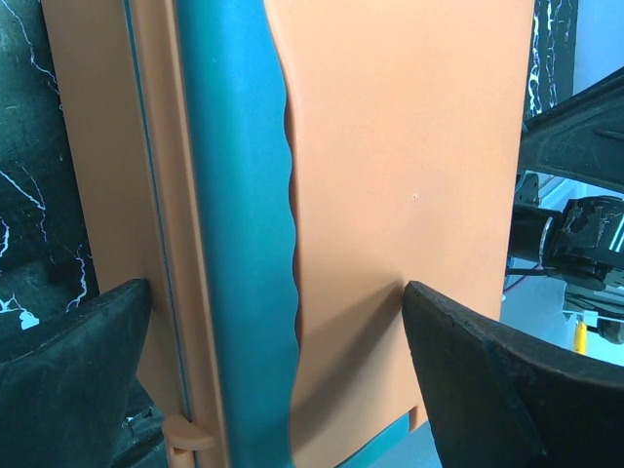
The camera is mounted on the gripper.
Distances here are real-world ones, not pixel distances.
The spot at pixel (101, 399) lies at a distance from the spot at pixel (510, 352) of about 0.10m.
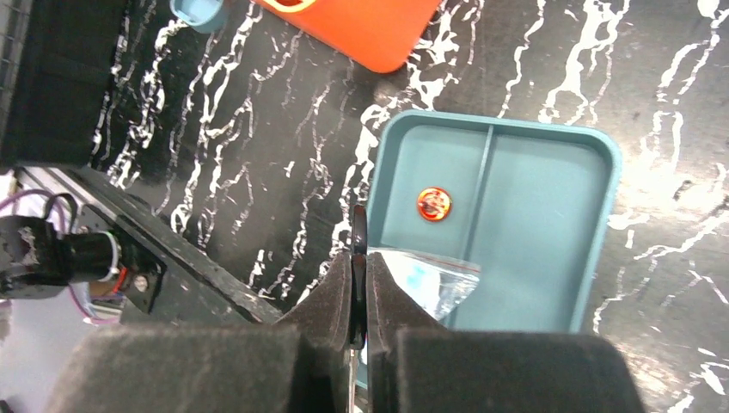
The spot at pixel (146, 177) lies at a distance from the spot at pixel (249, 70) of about 0.21m.
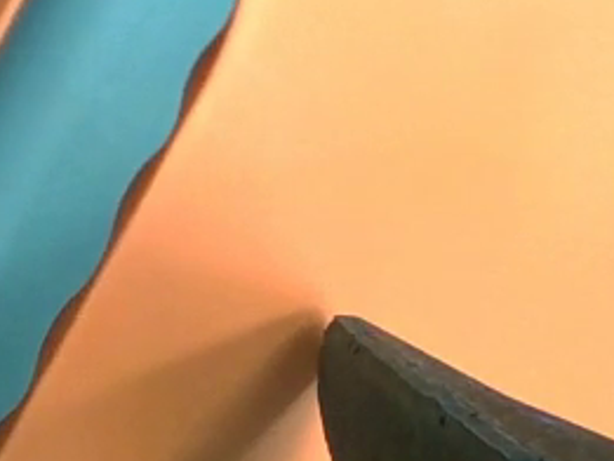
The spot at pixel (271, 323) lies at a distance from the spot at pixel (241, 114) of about 0.03m.
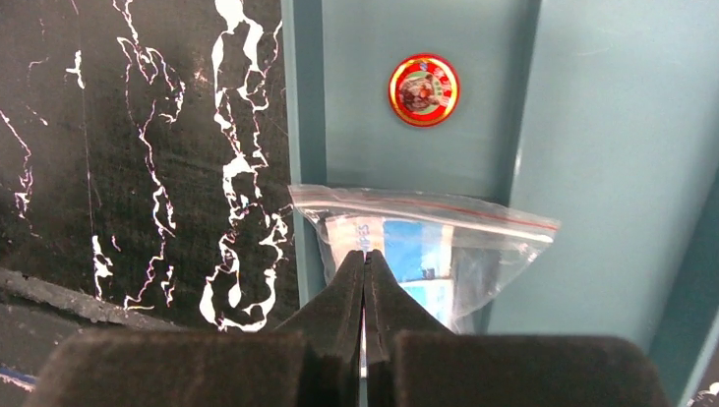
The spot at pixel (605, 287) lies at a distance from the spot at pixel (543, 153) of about 0.07m.
